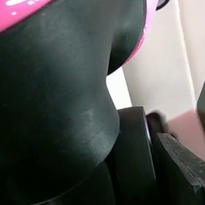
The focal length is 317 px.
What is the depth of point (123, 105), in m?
0.680
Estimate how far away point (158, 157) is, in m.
0.126
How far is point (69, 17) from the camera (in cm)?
6.6
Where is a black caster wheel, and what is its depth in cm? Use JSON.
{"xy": [135, 182], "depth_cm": 11.3}
